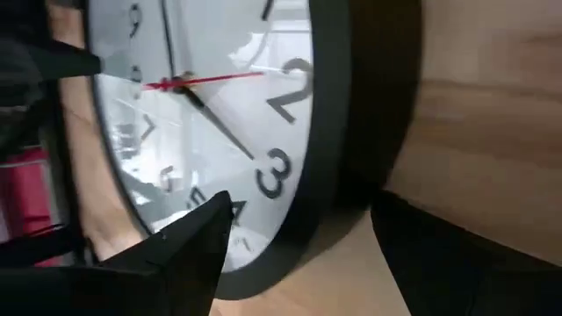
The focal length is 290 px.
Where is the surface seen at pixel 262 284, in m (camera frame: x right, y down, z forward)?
(-0.006, 0.047, 0.104)

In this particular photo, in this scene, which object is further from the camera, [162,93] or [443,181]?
[162,93]

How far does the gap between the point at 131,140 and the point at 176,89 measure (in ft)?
0.235

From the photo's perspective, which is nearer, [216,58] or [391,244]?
[391,244]

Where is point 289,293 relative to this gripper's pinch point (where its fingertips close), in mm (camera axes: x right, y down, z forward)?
(-6, 44, 21)

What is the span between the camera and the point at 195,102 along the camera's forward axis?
14.2 cm

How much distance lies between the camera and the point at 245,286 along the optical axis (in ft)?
0.365

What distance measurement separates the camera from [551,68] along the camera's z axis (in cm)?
6.1

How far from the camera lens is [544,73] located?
62 millimetres

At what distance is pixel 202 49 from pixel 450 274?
4.93 inches

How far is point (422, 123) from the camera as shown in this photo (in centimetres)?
8.0

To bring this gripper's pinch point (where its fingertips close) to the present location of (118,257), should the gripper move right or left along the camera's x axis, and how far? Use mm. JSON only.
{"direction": "left", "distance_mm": 45}

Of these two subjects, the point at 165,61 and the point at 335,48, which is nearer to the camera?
the point at 335,48

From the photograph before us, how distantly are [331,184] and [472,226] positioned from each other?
0.040 meters

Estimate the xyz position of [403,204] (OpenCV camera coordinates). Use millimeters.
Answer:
(39, 15, 89)

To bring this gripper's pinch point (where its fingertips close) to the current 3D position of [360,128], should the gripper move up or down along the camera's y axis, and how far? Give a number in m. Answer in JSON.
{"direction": "up", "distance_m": 0.026}

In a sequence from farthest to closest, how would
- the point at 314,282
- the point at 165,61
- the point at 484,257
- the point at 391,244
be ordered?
1. the point at 165,61
2. the point at 314,282
3. the point at 391,244
4. the point at 484,257

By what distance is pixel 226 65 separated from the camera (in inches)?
4.74

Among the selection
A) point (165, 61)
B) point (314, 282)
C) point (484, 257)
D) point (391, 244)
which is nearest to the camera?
point (484, 257)

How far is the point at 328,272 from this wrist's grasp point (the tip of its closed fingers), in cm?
2.9

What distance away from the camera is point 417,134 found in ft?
0.268

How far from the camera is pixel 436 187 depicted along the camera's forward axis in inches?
3.15

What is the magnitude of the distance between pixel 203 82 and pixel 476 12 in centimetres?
10.7

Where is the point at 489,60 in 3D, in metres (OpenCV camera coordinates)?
(0.051, -0.023, 0.068)

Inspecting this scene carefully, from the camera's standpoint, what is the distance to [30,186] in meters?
0.448

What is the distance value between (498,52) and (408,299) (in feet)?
0.233
